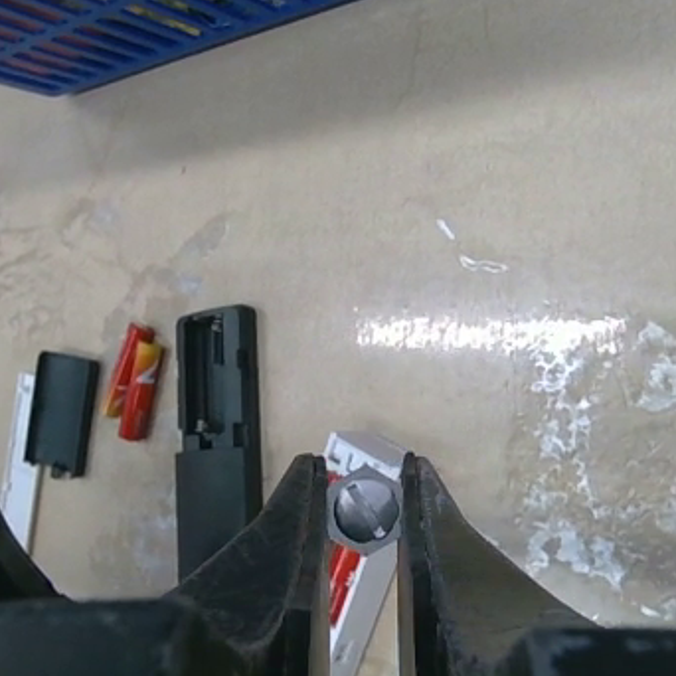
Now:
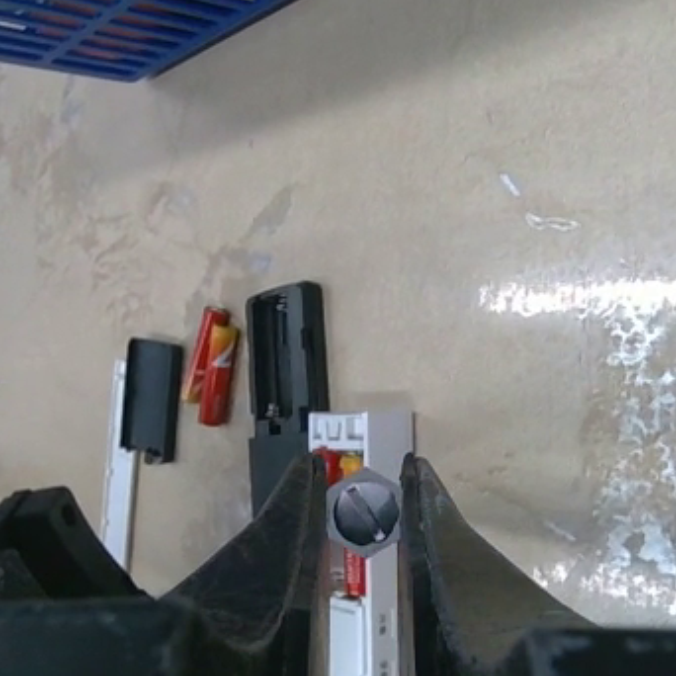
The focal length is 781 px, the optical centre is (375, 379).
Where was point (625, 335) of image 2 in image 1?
[547, 366]
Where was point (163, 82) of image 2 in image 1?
[85, 100]
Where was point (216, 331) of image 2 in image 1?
[141, 347]
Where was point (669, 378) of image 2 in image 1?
[585, 404]
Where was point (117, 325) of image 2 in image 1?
[22, 337]
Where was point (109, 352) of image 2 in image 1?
[11, 365]
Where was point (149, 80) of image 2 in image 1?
[70, 96]
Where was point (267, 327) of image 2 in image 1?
[198, 346]
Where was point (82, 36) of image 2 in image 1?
[17, 49]
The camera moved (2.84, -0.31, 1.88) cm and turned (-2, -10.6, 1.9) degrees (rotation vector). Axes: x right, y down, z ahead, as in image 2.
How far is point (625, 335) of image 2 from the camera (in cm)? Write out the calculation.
Match in image 1: (547, 366)
Lens distortion: small
With the camera's turn undone = (547, 366) rotated by (2, 10.6, -1.9) degrees = (706, 328)
Parallax in x = 706 - 625 = 81 px
Pixels from centre = 706 - 375 = 331 px
Depth = (focal length × move right - pixels from centre × move ahead) / parallax = (781 × 2.84 - 331 × 1.88) / 81 = (2218.04 - 622.28) / 81 = 1595.76 / 81 = 19.7 cm
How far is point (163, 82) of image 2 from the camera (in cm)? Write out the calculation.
Match in image 1: (85, 100)
Lens distortion: small
With the camera's turn undone = (85, 100) rotated by (2, 10.6, -1.9) degrees = (229, 91)
Parallax in x = 229 - 163 = 66 px
Pixels from centre = 229 - 375 = -146 px
Depth = (focal length × move right - pixels from centre × move ahead) / parallax = (781 × 2.84 - (-146) × 1.88) / 66 = (2218.04 - (-274.48)) / 66 = 2492.52 / 66 = 37.8 cm
